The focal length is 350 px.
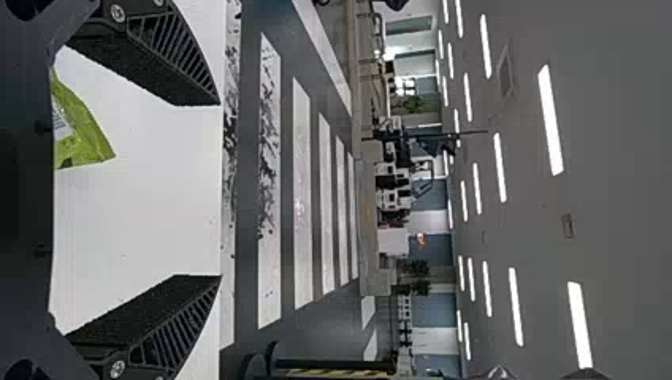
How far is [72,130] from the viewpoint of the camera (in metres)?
0.310

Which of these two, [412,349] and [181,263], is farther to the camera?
[412,349]

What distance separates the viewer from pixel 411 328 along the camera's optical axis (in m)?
13.260

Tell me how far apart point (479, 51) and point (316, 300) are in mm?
6315

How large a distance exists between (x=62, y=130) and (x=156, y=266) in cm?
22.1

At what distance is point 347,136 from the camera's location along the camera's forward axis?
6255mm

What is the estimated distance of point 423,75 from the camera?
11.486 metres

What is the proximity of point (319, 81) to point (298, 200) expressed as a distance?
1.836 metres

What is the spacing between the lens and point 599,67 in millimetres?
2876

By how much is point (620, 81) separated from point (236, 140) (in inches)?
113.72

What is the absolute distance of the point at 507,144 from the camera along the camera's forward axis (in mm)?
5693

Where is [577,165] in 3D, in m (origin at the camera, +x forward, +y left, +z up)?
(3.361, -2.325, 0.228)

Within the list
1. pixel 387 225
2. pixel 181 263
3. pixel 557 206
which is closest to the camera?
pixel 181 263

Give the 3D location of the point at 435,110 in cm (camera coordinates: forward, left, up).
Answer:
(1151.3, -313.4, 263.4)

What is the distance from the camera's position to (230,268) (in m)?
2.067

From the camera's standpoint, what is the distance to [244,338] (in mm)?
2169

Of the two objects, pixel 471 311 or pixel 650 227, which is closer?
pixel 650 227

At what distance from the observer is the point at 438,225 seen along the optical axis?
1305.2cm

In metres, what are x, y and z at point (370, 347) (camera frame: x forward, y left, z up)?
(7.147, -0.597, -3.319)

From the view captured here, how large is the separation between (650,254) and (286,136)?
2.925 meters

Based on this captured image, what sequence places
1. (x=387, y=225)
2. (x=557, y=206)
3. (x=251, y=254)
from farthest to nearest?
(x=387, y=225) → (x=557, y=206) → (x=251, y=254)

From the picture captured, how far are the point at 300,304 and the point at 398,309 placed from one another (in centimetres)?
1111.9

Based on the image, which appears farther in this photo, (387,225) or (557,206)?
(387,225)
